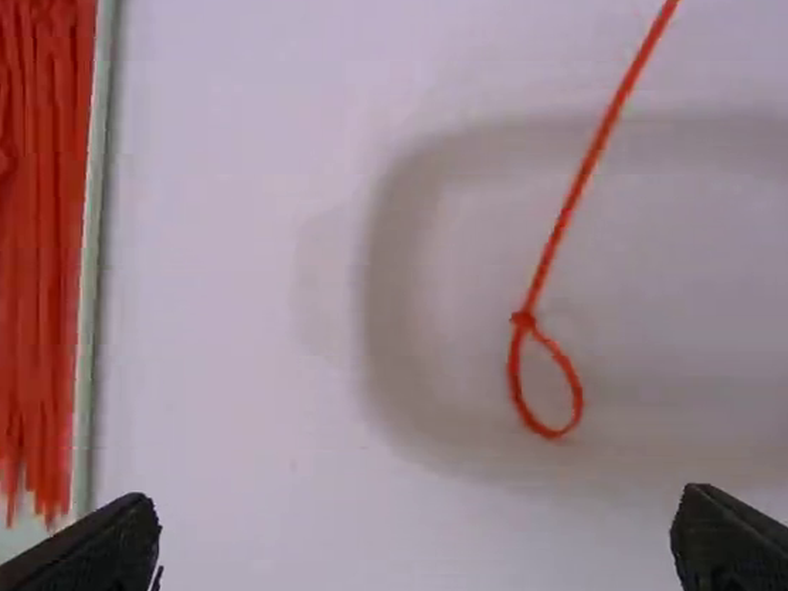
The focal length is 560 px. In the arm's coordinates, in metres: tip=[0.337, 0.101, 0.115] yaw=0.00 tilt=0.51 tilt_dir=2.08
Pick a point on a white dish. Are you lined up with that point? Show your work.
White dish: pixel (427, 254)
Going straight down, the gripper lands at: (512, 393)
Error right in the image ~ -0.037 m
Error up in the image ~ 0.062 m
Image right, in the arm's axes = (cos(yaw), sin(yaw)) = (cos(0.00), sin(0.00)) = (1.000, 0.000)
Image up, in the arm's axes = (-sin(yaw), cos(yaw)) = (0.000, 1.000)
Move = error right * image right + error up * image up = -0.037 * (1.000, 0.000) + 0.062 * (0.000, 1.000) = (-0.037, 0.062) m
Goal = tip + move = (0.337, 0.101) + (-0.037, 0.062) = (0.300, 0.163) m
Length of the move = sqrt((-0.037)**2 + 0.062**2) = 0.072 m
Lined up (within 0.02 m)? 0.072 >= 0.02, so no
